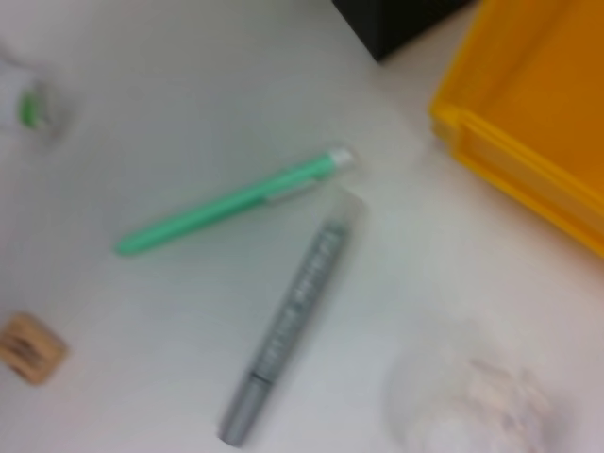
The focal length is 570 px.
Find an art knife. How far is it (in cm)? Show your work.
Position in the image: (236, 200)
Endpoints: (118, 253), (351, 155)
Size in the image = √((351 - 118)² + (253 - 155)²) = 253 px
Actual size ≈ 13.0 cm
Distance = focal length · actual size / size in the image = 570 · 13.0 / 253 = 29.3 cm
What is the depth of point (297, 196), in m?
0.29
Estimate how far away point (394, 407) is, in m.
0.27
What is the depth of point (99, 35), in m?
0.32
